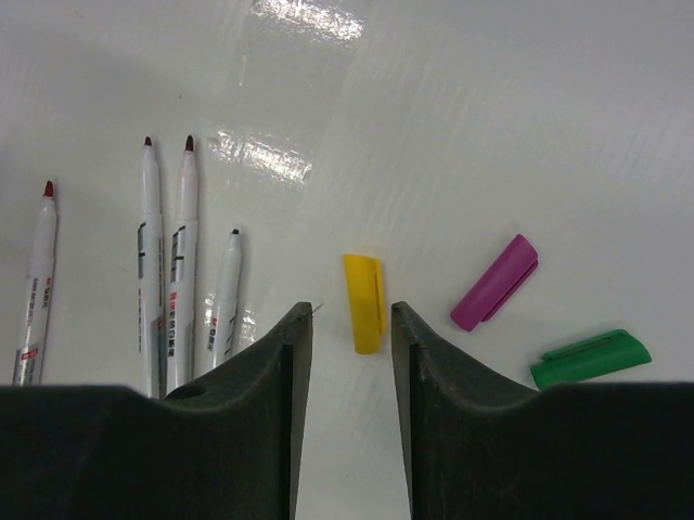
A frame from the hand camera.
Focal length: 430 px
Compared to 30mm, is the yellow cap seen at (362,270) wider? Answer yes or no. No
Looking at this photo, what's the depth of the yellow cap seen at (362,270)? 171mm
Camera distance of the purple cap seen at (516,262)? 161mm
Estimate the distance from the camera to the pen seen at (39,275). 197mm
